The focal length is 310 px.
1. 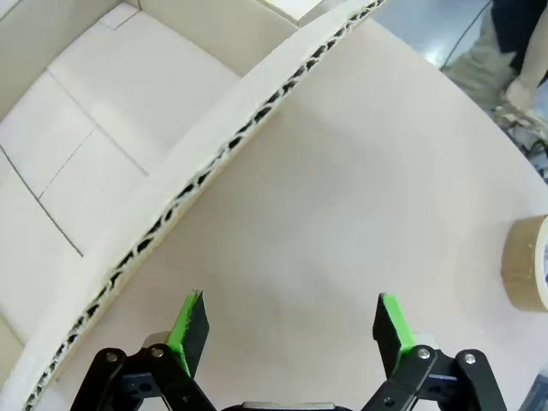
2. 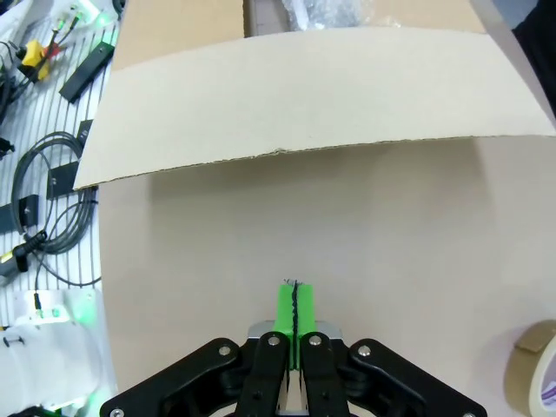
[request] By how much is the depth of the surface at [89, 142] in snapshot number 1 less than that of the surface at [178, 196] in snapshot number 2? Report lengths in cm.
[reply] 6.4 cm
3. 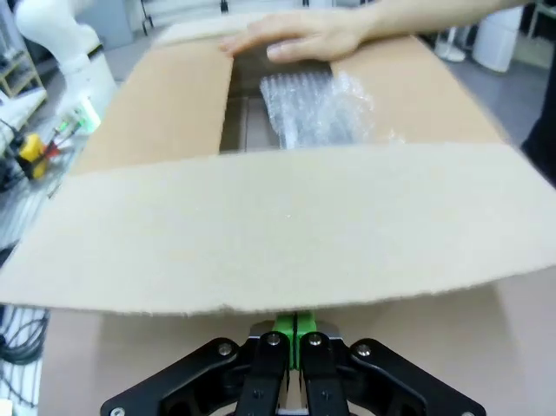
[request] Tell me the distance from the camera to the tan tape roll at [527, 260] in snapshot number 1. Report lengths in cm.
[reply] 23.9 cm
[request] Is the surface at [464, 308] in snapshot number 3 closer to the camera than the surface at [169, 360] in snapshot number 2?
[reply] yes
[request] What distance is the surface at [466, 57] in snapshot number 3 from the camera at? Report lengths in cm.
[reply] 255.2 cm
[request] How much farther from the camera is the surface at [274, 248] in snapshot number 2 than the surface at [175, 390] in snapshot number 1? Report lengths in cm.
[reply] 22.0 cm
